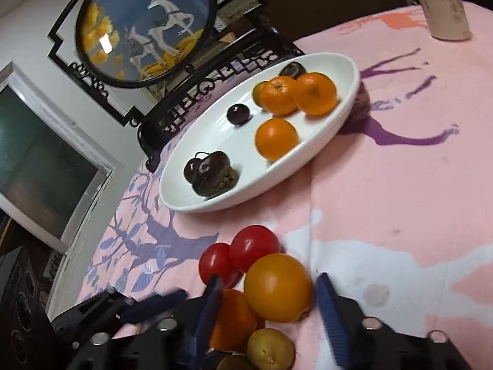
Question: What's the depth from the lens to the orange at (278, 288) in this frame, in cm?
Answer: It's roughly 10.8 cm from the lens.

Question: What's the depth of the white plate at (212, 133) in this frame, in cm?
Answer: I'd say 31.8 cm.

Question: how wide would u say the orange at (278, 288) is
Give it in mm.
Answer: Close to 35 mm.

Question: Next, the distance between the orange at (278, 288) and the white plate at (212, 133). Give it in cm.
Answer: I'd say 27.7 cm.

